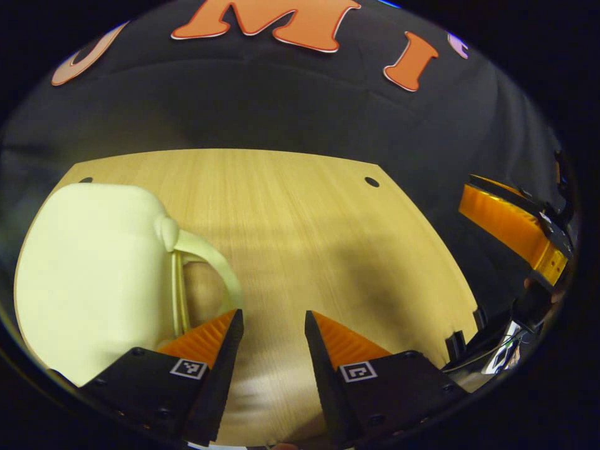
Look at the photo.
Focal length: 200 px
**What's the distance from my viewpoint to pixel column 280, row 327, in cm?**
It's about 22.1 cm away.

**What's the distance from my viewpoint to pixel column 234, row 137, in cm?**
It's about 47.4 cm away.

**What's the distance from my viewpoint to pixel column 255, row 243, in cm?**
It's about 29.8 cm away.

